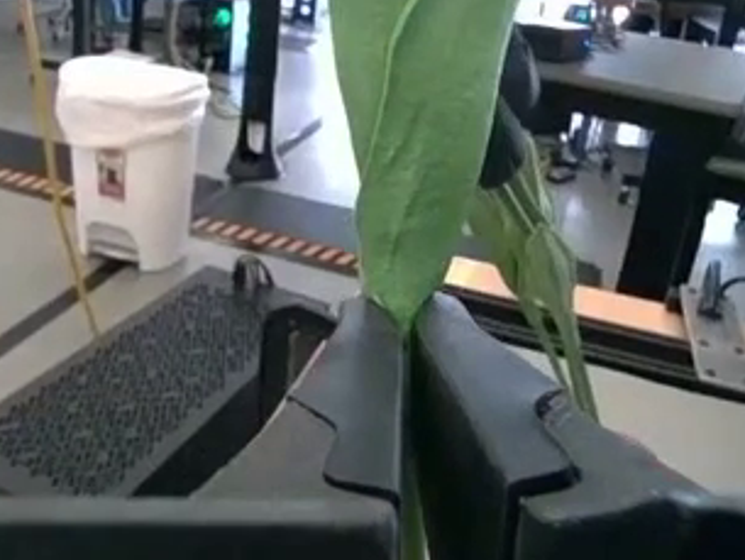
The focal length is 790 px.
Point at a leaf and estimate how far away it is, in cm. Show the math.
Location: (418, 167)
Opposite edges: (400, 19), (501, 48)
Span in pixels = sqrt((501 - 400)^2 + (48 - 19)^2) = 105 px
Real span: about 1.4 cm
Depth = focal length * real span / span in pixels = 790 * 1.4 / 105 = 10.5 cm
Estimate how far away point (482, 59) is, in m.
0.101
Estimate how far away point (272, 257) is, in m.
2.716
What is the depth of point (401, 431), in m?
0.072
